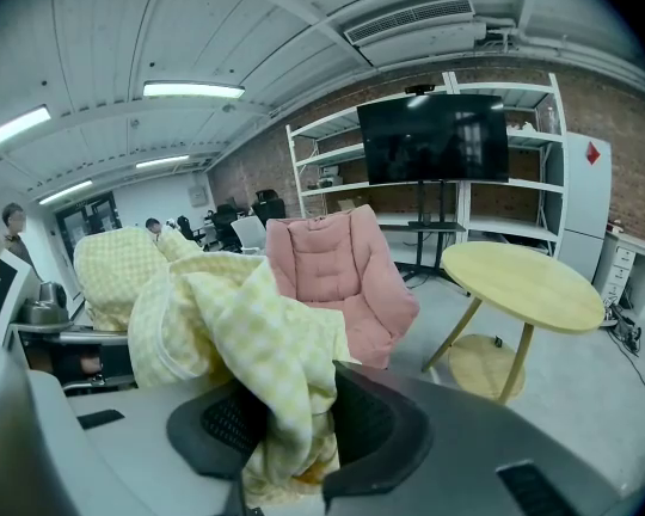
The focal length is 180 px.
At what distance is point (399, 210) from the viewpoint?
7.997 feet

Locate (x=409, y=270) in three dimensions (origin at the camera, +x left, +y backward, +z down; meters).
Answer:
(-0.967, -1.929, 0.129)

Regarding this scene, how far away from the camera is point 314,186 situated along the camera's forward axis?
8.013 ft

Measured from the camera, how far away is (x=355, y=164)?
2564 mm

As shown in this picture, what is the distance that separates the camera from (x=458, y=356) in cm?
65.2

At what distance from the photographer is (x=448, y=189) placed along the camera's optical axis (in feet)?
6.372

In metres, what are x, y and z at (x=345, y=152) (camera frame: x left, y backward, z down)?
(-0.288, -1.981, -1.241)

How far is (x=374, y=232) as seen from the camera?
960 mm

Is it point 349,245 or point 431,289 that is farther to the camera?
point 431,289

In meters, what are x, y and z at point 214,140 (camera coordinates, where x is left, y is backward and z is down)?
(2.704, -3.772, -3.121)

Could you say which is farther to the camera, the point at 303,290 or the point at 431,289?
the point at 431,289

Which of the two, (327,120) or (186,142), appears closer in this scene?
(327,120)

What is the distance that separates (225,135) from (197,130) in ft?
2.736

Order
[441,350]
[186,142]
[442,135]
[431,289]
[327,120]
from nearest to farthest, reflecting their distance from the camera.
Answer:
[441,350] < [442,135] < [431,289] < [327,120] < [186,142]

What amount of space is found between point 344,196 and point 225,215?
2504mm

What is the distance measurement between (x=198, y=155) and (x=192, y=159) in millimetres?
231

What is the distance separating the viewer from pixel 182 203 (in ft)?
15.566

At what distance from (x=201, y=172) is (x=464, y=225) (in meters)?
7.077

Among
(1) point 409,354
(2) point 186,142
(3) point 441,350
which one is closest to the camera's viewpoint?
(3) point 441,350

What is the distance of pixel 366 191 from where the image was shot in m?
2.607

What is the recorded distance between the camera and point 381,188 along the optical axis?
2462 mm

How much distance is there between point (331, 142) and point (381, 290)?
273.0cm

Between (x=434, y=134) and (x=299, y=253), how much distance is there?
1.449m
